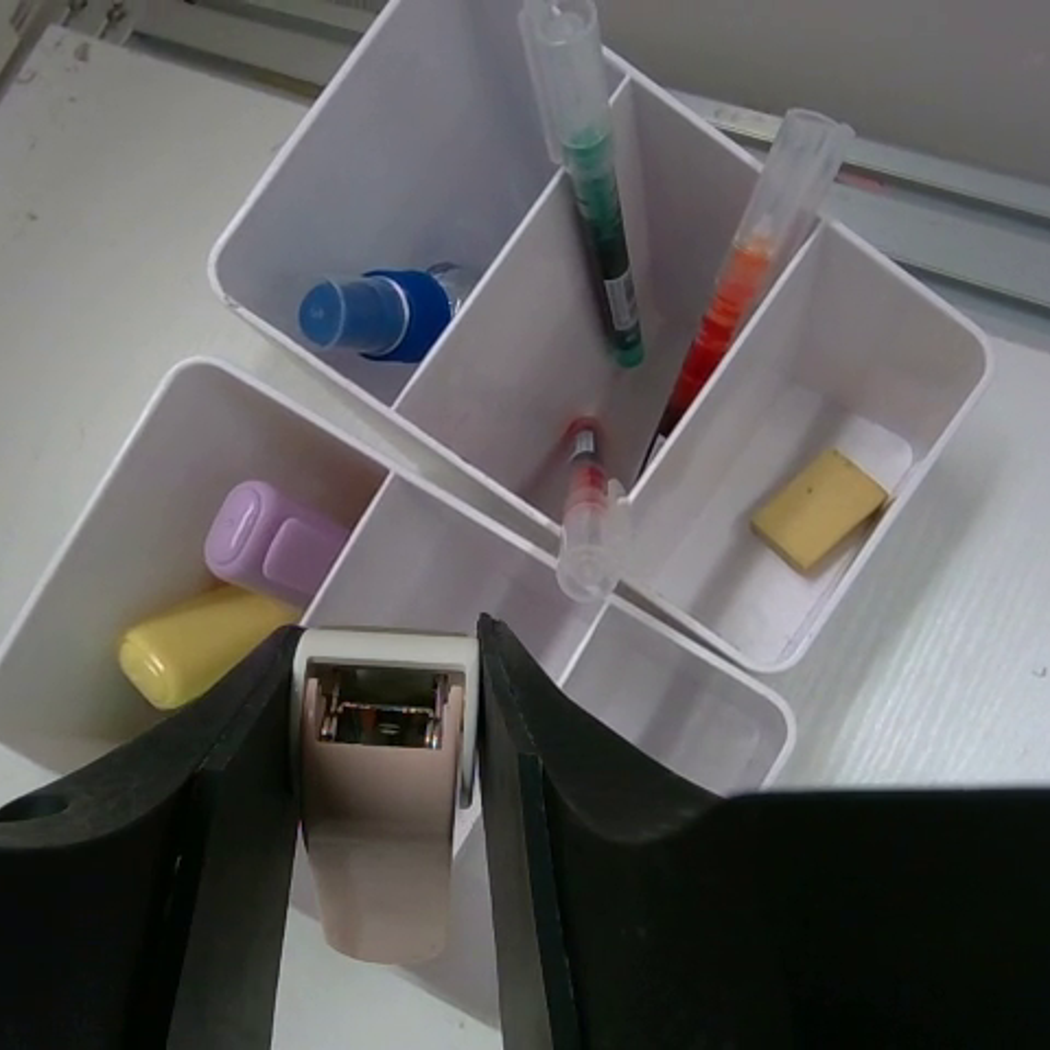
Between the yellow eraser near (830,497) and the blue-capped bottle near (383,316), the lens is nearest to the blue-capped bottle.
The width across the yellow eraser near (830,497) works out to 21mm.
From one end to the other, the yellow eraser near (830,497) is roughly 34mm.
